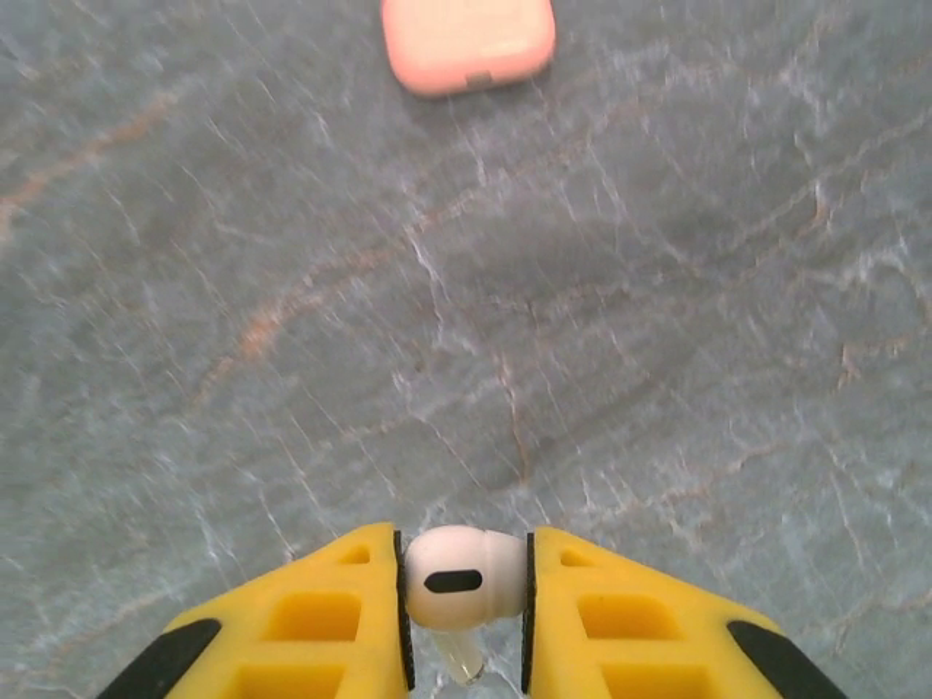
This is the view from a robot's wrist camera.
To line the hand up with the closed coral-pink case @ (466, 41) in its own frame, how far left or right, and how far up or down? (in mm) It's 2mm to the left and 81mm up.
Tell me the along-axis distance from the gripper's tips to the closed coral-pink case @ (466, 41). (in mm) Still 150mm.
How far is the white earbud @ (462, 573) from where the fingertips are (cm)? Estimated at 1.0cm.
